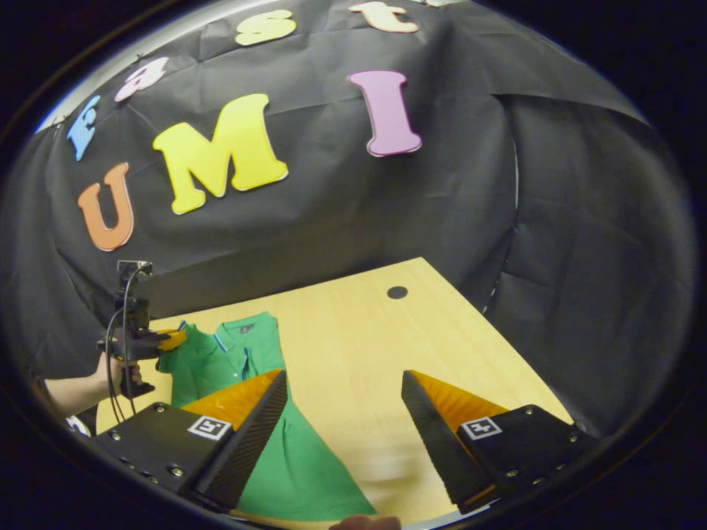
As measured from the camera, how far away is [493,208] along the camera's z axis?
0.675 meters

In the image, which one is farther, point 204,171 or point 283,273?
point 283,273

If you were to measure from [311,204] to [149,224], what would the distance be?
1.672ft

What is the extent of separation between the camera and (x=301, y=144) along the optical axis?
519mm

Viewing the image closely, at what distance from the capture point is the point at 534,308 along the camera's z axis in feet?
2.089

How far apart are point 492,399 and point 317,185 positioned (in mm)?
634

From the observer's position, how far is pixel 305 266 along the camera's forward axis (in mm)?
677

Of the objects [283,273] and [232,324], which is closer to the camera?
[232,324]

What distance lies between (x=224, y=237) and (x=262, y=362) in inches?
15.56

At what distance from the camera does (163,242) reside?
0.537 meters

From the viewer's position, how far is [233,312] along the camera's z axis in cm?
62.2

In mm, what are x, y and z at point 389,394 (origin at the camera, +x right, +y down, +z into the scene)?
(61, 236, 326)

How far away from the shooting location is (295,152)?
52.6 cm

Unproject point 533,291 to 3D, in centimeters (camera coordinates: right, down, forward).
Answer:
(62.6, 9.9, 63.8)

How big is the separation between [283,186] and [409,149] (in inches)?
13.94

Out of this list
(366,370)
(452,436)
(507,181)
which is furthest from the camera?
(507,181)

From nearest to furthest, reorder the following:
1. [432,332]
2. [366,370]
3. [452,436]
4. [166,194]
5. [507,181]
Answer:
[452,436] → [366,370] → [432,332] → [166,194] → [507,181]

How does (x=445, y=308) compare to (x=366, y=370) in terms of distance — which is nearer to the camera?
(x=366, y=370)

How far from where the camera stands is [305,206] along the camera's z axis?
590mm

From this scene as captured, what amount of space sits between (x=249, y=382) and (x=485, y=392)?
0.337 m

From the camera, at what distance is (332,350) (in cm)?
44.0

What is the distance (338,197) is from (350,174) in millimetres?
76

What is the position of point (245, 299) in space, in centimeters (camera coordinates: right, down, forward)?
(-34.4, 12.3, 69.0)
